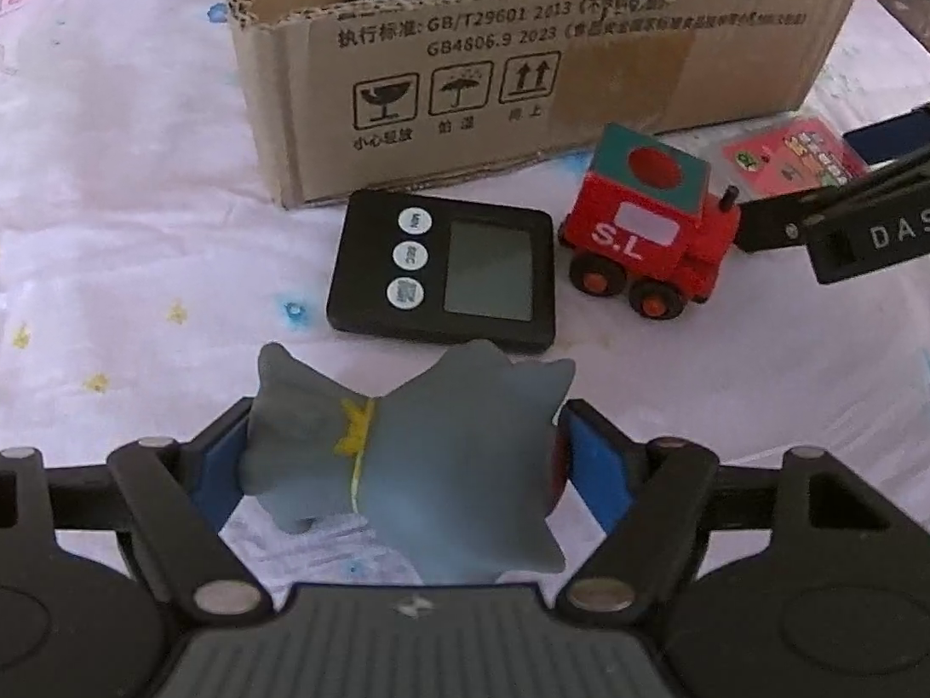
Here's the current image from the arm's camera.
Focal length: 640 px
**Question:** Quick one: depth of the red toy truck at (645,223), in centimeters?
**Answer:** Roughly 16.9 cm.

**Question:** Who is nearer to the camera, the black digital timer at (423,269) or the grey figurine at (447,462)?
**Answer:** The grey figurine, by the look of it.

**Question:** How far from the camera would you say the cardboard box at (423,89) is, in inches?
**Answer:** It's about 7.3 in away.

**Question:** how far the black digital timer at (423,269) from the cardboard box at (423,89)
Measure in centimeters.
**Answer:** Approximately 5.4 cm.

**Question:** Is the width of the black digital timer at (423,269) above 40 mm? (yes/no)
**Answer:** yes

